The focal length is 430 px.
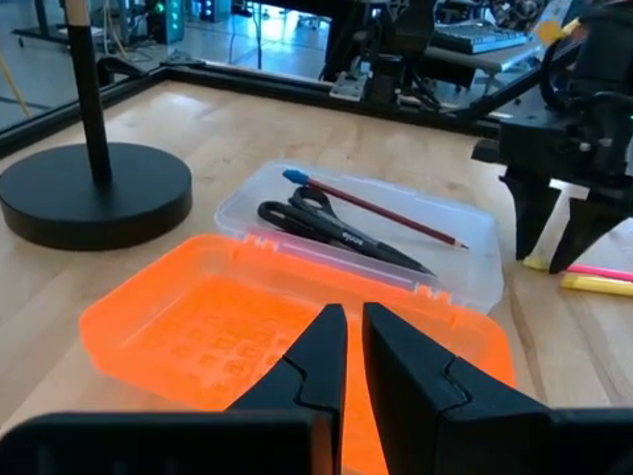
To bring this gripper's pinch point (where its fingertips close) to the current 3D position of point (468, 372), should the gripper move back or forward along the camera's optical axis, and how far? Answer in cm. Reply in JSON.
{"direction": "back", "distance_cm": 4.0}

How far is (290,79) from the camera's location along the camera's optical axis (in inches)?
29.85

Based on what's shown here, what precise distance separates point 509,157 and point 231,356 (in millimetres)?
256

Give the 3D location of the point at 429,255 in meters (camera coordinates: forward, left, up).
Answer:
(0.373, -0.098, -0.016)

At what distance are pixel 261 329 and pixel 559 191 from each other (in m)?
0.272

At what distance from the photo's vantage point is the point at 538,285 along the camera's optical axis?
363 millimetres

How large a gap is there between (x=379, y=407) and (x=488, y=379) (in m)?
0.030

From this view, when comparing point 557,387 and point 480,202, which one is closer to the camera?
point 557,387

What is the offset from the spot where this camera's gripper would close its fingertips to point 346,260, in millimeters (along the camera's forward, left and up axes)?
(189, -12, 4)

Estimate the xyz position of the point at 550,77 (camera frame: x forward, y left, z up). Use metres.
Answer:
(0.354, -0.193, 0.132)

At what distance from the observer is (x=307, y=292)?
0.299 metres

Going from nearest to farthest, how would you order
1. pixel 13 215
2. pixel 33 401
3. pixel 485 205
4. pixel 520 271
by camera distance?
pixel 33 401 → pixel 13 215 → pixel 520 271 → pixel 485 205

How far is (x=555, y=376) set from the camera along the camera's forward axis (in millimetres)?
278

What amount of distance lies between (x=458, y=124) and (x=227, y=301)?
0.544 m

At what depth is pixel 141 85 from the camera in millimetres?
662

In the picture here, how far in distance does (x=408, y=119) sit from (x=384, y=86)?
65mm

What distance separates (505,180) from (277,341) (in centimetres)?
22.9

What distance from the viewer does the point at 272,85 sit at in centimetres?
72.3

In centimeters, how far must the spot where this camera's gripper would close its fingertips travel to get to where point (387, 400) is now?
2.9

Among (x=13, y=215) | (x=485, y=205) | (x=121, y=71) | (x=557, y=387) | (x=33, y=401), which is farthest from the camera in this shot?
(x=121, y=71)

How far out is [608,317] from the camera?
33.9cm

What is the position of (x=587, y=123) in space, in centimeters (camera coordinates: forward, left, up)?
(31.6, -20.0, 8.4)

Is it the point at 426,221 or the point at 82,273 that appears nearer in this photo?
the point at 82,273

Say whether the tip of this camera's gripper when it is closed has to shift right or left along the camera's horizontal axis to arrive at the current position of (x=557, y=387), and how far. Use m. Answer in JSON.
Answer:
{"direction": "right", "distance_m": 0.144}

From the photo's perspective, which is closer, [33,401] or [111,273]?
[33,401]

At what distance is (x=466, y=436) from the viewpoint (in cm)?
5.1

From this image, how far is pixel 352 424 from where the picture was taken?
0.725 ft
